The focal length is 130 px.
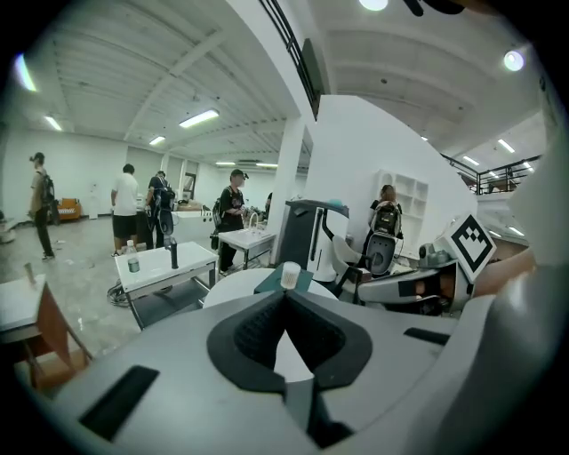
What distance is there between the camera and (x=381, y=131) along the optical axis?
222.5 centimetres

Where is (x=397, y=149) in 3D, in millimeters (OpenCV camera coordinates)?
(2436, -1637, 2131)

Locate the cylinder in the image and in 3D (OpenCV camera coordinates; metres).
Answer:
[291, 275], at (0.025, 0.166, 0.432)

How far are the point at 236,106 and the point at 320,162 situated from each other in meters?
2.12

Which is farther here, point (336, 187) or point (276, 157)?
point (276, 157)

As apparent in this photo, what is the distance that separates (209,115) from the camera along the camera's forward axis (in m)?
1.85

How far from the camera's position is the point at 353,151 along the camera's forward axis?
2.53 m

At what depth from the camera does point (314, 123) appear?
2.57m

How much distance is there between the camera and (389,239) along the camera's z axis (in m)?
1.35

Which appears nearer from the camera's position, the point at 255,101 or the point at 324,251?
the point at 324,251

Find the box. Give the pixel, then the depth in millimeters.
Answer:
(266, 283), 453 millimeters

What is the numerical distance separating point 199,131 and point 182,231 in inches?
118.00

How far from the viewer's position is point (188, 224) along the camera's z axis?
3146 millimetres

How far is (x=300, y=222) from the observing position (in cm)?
151.7

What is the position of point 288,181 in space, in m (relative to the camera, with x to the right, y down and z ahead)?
(0.076, -0.703, 2.059)

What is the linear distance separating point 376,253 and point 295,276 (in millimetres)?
1452

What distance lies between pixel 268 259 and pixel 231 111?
311.2 cm

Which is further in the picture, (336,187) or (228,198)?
(336,187)

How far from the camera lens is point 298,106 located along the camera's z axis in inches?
65.52
